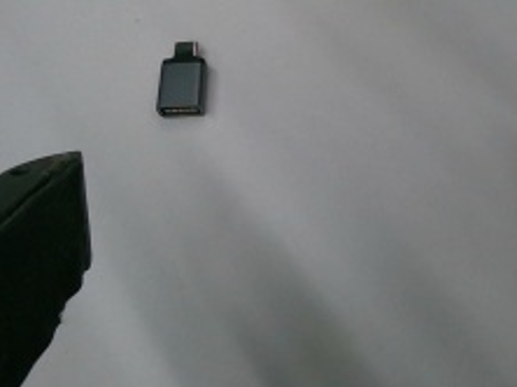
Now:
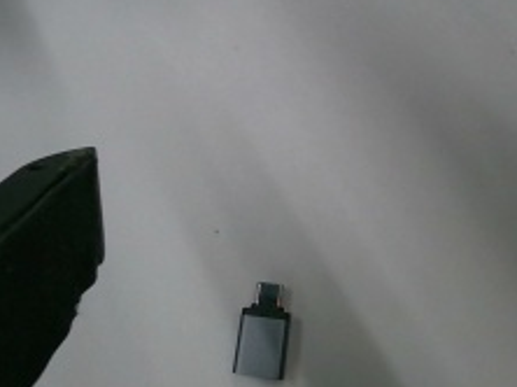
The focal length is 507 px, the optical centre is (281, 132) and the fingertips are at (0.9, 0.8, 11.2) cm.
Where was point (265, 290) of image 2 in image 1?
[180, 48]
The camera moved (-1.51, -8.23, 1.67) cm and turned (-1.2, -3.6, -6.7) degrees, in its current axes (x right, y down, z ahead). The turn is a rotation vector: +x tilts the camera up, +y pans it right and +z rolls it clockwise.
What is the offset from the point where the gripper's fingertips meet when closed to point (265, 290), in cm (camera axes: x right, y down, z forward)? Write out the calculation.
Same point in image 1: (180, 48)
Lens distortion: small
Without the rotation = (180, 48) rotated by (1.2, 3.6, 6.7) degrees = (223, 29)
Disparity in y = 29 - 290 = -261 px
Pixels from centre = 29 - 132 = -103 px
Depth = (focal length · move down - pixels from centre · move ahead) / disparity = (507 · (-8.23) - (-103) · 1.67) / (-261) = (-4172.61 - (-172.01)) / (-261) = -4000.6 / (-261) = 15.3 cm
Right of the camera = (x - centre x) · depth / focal length = (265 - 281) · 15.3 / 507 = -0.5 cm
Down from the camera = (y - centre y) · depth / focal length = (290 - 132) · 15.3 / 507 = 4.8 cm
From the fingertips = (right, down, depth) - fingertips = (-0.5, 4.8, 15.3) - (0.9, 0.8, 11.2) = (-1.4, 4.0, 4.1) cm
Would closing now pinch that exact spot? no
